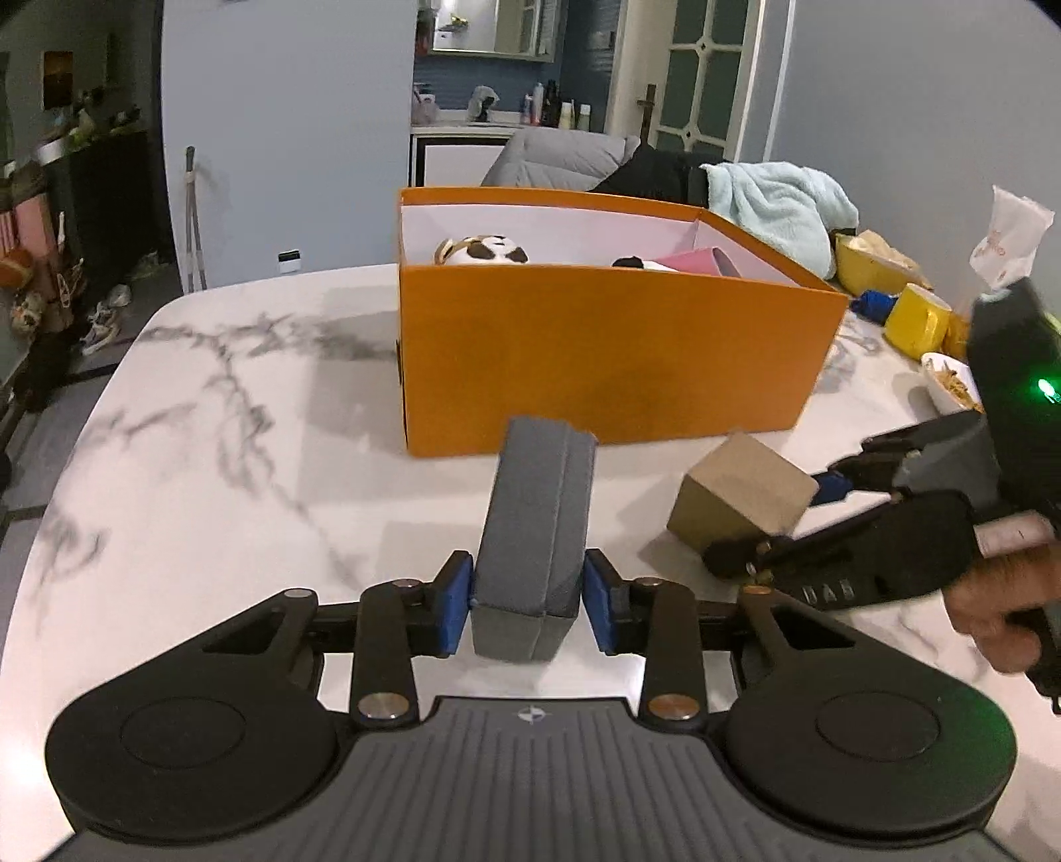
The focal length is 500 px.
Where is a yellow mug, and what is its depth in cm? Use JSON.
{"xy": [919, 321], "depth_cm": 49.5}
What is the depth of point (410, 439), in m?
0.276
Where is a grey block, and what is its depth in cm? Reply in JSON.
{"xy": [528, 563], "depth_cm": 13.3}
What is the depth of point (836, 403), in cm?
39.9
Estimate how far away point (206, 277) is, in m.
1.495
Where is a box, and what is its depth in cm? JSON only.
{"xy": [742, 492], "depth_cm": 22.6}
